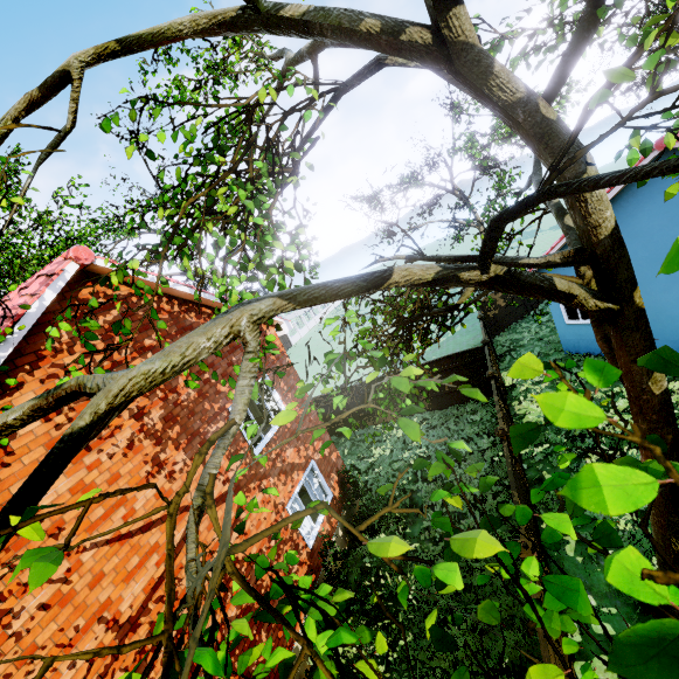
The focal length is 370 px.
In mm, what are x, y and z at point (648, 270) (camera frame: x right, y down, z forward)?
(9870, -2177, 12109)

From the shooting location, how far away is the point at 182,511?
6.89 m

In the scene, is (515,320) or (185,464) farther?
(515,320)

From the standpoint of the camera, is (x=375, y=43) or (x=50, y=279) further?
(x=50, y=279)

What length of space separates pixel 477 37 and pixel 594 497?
175 inches

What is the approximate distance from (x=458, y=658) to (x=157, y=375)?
8.34m

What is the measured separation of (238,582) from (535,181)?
313 inches

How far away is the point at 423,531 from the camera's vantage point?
10.5 metres

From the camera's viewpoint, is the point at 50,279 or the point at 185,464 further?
the point at 185,464

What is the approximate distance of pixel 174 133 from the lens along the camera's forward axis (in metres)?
3.59

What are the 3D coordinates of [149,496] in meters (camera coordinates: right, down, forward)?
(-3.32, 2.74, 6.42)

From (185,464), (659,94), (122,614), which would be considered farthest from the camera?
(185,464)

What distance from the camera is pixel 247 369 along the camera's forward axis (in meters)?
2.53

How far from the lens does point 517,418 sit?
44.2 ft

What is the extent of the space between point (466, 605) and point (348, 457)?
27.4ft

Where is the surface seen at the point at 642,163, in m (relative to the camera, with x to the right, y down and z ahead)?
(8.51, -4.93, 10.72)

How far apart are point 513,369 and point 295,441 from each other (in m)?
10.4

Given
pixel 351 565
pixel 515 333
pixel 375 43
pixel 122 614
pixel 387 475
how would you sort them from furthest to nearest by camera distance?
pixel 515 333 > pixel 387 475 > pixel 351 565 > pixel 122 614 > pixel 375 43

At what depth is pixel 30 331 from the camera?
569 centimetres

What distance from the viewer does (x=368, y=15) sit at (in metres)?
3.95

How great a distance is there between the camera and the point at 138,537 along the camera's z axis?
6036mm

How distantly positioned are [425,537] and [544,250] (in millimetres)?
34081

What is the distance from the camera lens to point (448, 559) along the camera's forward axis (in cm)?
134
